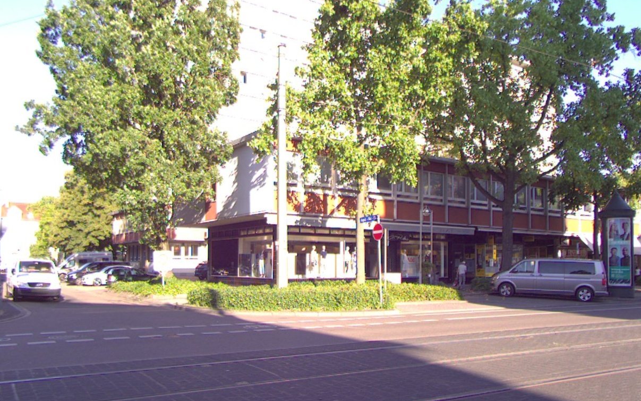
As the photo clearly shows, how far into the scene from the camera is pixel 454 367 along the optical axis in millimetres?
8146

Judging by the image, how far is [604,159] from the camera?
33.7 m

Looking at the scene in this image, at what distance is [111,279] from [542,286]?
91.6 feet

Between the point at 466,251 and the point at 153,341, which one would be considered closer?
the point at 153,341

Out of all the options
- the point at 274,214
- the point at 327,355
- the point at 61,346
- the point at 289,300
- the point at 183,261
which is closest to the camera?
the point at 327,355

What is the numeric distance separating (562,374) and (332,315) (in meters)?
10.6

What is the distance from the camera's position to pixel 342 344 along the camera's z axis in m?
11.1

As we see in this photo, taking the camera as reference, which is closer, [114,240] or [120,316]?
[120,316]

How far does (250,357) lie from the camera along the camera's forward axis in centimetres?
948

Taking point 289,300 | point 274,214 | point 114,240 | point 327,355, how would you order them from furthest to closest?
point 114,240, point 274,214, point 289,300, point 327,355

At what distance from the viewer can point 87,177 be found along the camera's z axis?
3017 cm

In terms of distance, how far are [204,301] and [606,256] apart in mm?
21314

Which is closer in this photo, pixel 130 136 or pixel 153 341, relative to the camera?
pixel 153 341

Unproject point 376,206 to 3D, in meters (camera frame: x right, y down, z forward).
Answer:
(3.23, 0.37, 31.15)

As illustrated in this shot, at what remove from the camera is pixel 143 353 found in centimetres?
979

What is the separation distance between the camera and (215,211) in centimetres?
3104

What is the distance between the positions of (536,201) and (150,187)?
2986 centimetres

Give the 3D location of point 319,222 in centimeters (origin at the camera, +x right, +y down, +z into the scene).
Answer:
(-7, 117, 2884)

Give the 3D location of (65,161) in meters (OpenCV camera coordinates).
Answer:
(-15.50, -2.32, 31.11)

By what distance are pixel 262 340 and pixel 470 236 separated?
3156 centimetres

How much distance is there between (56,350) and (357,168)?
49.9 feet

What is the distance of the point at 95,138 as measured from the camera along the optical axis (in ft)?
84.6

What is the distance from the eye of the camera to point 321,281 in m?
30.5
